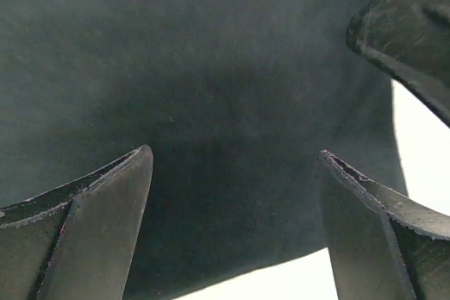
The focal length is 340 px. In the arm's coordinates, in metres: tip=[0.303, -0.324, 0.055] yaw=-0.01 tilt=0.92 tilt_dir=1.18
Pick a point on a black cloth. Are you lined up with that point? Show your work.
Black cloth: pixel (181, 31)
Where the gripper would land if lowered vertically: (203, 146)
Error right in the picture ≈ -0.014 m
Error up in the picture ≈ 0.061 m
Picture right, in the arm's axes = (cos(yaw), sin(yaw)) = (cos(-0.01), sin(-0.01)) = (1.000, -0.010)
Picture up, in the arm's axes = (-sin(yaw), cos(yaw)) = (0.010, 1.000)
Move = error right × picture right + error up × picture up = -0.014 × (1.000, -0.010) + 0.061 × (0.010, 1.000) = (-0.013, 0.061) m
New position = tip + move = (0.303, -0.324) + (-0.013, 0.061) = (0.290, -0.263) m
Distance to move = √((-0.013)² + 0.061²) = 0.062 m
Lined up (within 0.02 m)? 0.062 ≥ 0.02, so no
